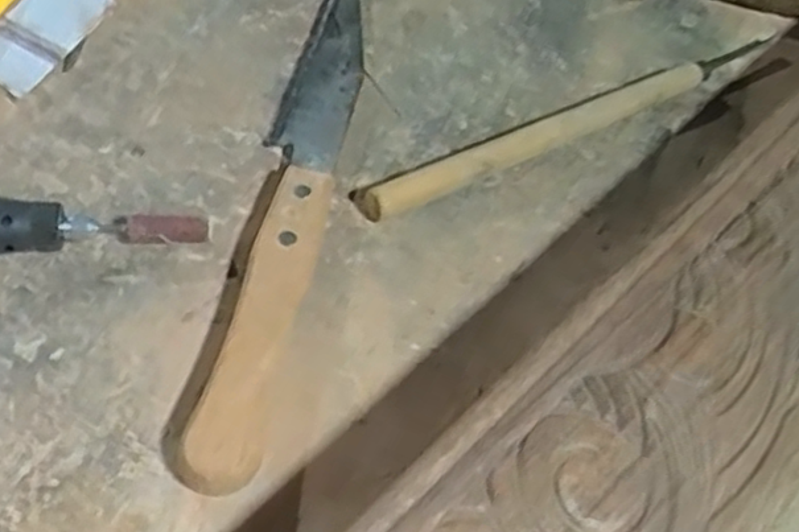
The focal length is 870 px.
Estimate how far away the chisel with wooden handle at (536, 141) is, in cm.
40.0
